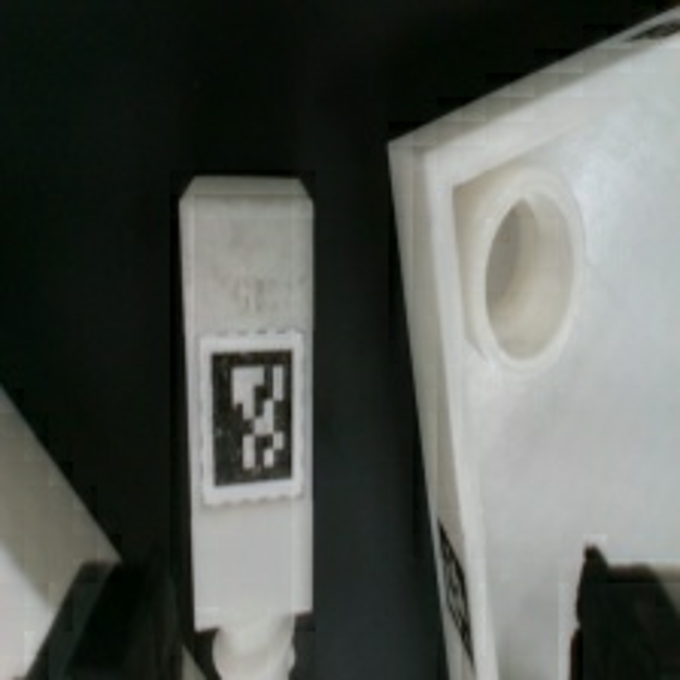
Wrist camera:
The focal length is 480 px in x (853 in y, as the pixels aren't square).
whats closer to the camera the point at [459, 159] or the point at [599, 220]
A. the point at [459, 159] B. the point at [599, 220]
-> A. the point at [459, 159]
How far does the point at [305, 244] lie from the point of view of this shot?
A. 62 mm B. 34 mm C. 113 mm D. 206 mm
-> C. 113 mm
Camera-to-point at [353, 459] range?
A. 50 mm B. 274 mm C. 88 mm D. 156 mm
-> D. 156 mm
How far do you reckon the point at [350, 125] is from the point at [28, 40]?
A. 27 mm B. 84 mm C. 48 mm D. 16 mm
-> B. 84 mm
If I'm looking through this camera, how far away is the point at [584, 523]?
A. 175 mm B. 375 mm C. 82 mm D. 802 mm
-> A. 175 mm
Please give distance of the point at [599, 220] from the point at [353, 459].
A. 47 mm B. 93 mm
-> B. 93 mm
